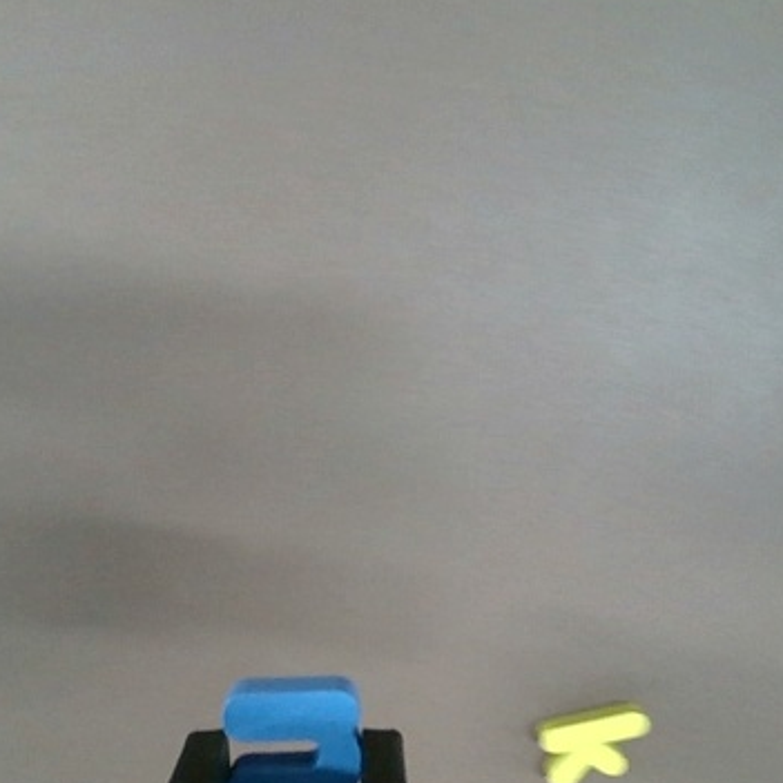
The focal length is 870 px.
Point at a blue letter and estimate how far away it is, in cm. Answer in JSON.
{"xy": [293, 779], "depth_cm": 14.3}
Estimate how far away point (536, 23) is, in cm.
24.5
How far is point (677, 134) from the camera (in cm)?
25.1
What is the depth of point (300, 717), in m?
0.14
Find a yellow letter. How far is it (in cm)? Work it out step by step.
Pixel: (594, 741)
Opposite edges: (542, 758), (646, 734)
Apparent size = √((646 − 542)² + (758 − 734)²) = 107 px
True size ≈ 3.6 cm
Distance from the camera = focal length × true size / apparent size = 870 × 3.6 / 107 = 29.3 cm
